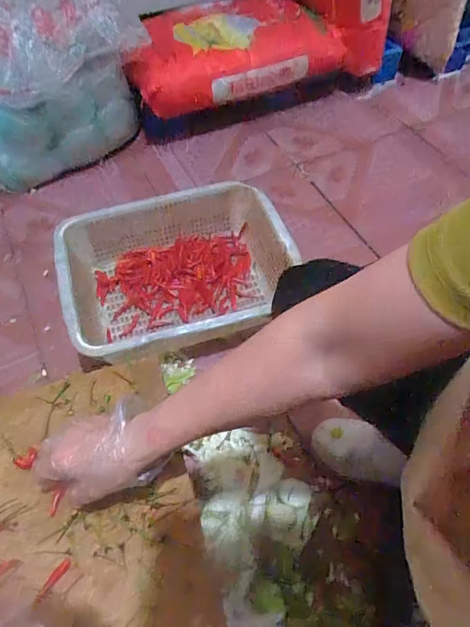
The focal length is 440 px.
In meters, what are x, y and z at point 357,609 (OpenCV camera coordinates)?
(0.187, 0.455, 0.671)

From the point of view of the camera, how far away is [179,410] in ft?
1.304

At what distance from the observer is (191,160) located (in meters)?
1.371

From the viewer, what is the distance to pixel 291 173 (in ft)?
3.957

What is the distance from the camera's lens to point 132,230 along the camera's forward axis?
1053mm

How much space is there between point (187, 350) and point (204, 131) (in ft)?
2.410

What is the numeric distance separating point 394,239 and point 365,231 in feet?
0.260

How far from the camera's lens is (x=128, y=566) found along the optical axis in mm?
457

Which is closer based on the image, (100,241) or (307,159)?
(100,241)

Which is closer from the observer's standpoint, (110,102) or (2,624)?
(2,624)

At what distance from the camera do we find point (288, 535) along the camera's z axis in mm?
724

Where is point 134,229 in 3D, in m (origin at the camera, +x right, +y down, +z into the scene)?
(-0.245, -0.204, 1.053)

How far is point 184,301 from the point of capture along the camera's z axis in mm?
1008

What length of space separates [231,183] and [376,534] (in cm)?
79.3

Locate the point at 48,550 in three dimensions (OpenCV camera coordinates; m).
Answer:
(-0.208, 0.265, 0.471)

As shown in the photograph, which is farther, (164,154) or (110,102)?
(164,154)

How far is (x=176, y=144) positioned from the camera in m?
1.302

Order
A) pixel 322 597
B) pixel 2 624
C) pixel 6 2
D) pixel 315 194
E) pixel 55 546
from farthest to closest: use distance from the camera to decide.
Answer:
pixel 315 194 → pixel 6 2 → pixel 322 597 → pixel 55 546 → pixel 2 624

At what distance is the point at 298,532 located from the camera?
0.729m

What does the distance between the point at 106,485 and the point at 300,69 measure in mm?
1194

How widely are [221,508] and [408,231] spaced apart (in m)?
0.847

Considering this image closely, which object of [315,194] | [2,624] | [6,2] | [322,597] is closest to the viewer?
[2,624]

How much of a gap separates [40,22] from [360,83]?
892 mm
